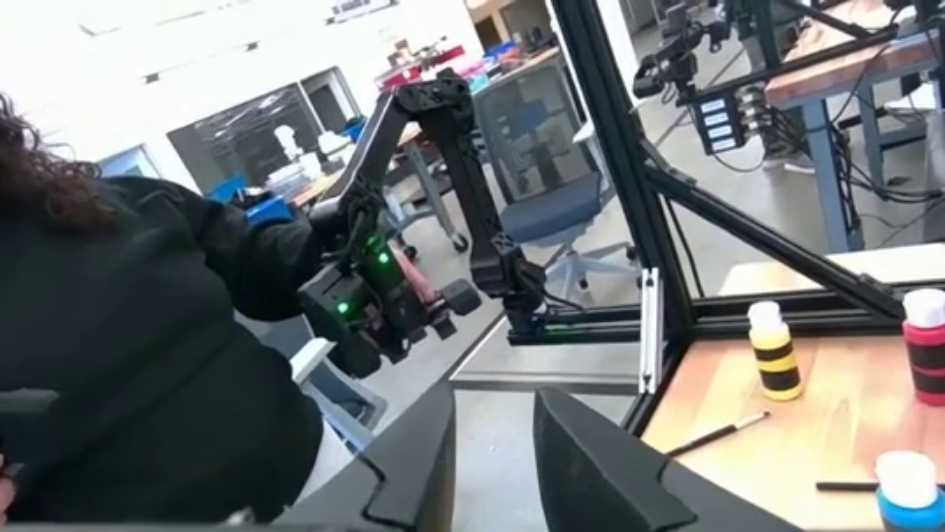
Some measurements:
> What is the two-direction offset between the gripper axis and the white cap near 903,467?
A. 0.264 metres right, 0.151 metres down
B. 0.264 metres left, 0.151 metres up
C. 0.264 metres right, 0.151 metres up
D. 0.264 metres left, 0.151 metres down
A
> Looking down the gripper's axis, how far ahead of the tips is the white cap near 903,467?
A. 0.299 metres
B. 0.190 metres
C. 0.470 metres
B
